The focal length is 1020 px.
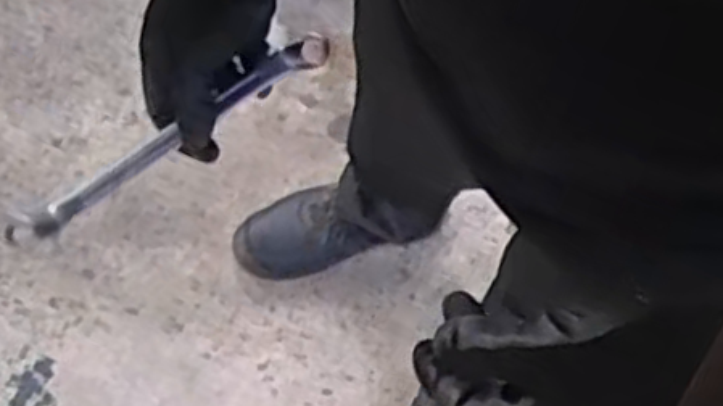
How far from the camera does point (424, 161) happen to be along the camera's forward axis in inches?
38.07

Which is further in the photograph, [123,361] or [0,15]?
[0,15]

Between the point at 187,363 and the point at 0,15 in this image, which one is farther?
the point at 0,15

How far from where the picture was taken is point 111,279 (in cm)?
136.5

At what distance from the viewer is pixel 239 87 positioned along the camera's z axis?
65.7 cm

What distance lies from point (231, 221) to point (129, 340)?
8.27 inches

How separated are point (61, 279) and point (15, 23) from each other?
15.71 inches

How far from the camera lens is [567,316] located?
1.351 ft

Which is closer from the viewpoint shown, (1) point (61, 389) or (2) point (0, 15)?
(1) point (61, 389)

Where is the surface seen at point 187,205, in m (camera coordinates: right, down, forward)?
(-0.238, 0.003, 1.393)

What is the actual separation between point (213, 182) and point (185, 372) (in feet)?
0.86

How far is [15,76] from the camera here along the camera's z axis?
4.757ft

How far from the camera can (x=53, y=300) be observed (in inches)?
53.23

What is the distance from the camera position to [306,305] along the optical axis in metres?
1.36

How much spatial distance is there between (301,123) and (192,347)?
1.140 feet

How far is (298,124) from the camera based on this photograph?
1441 mm

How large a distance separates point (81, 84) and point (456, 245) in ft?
1.90

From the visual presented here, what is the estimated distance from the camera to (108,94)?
57.15 inches

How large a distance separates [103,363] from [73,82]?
40.9 cm

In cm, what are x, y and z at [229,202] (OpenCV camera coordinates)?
(-18.3, -0.1, 141.2)

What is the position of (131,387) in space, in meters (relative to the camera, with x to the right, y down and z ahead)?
(-0.297, 0.237, 1.317)
